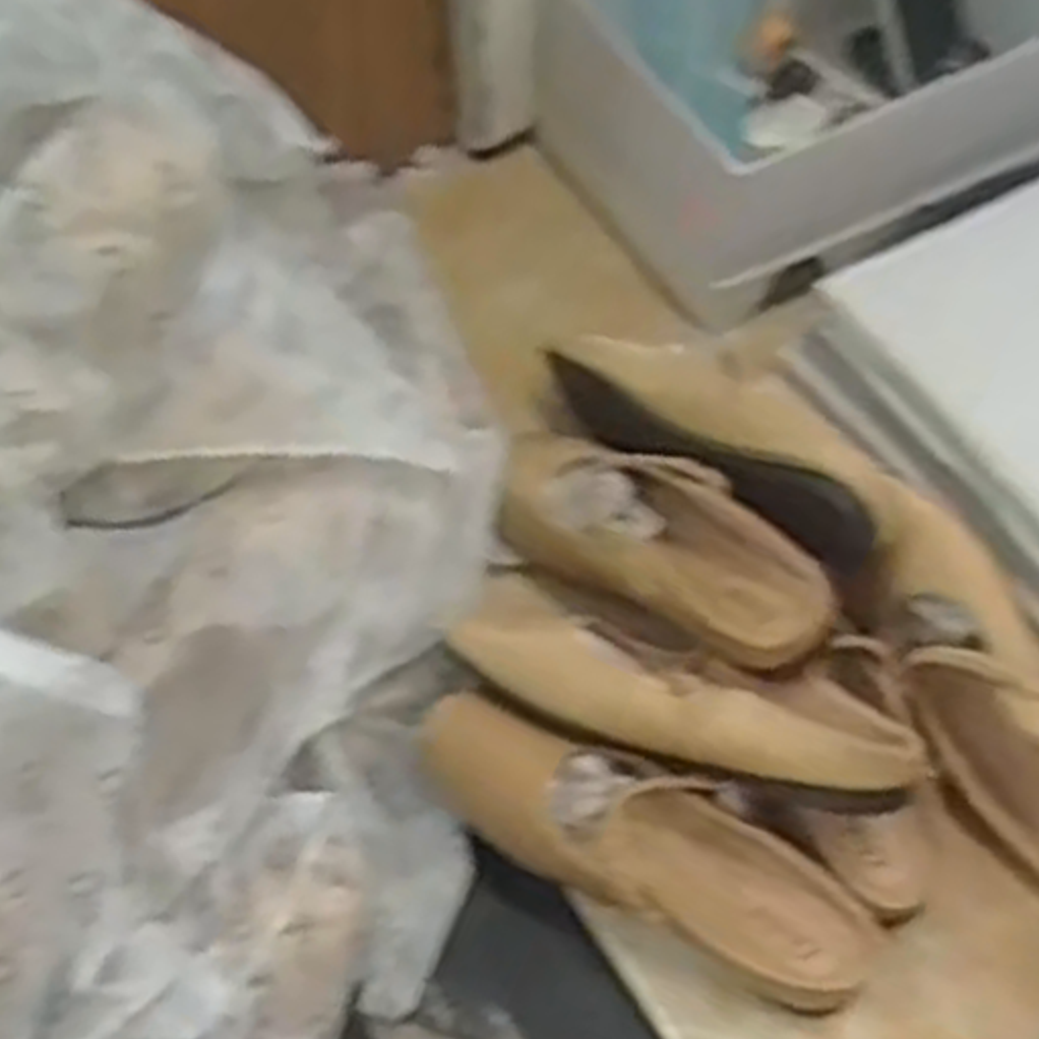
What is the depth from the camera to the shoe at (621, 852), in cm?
72.0
